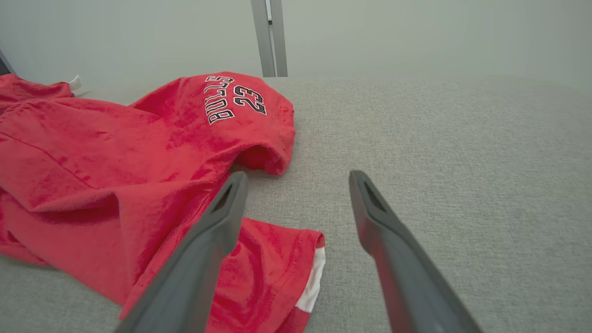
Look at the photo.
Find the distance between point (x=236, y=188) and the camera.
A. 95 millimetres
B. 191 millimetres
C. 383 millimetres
A
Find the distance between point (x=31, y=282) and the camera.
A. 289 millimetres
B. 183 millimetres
B
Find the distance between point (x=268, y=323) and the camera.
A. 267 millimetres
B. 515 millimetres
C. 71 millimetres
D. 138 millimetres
D
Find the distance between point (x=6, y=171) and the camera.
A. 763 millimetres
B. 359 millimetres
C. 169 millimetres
C
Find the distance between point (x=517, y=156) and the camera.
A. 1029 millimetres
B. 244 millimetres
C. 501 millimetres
B
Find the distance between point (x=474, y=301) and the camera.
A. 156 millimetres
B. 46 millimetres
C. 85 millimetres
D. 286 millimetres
A
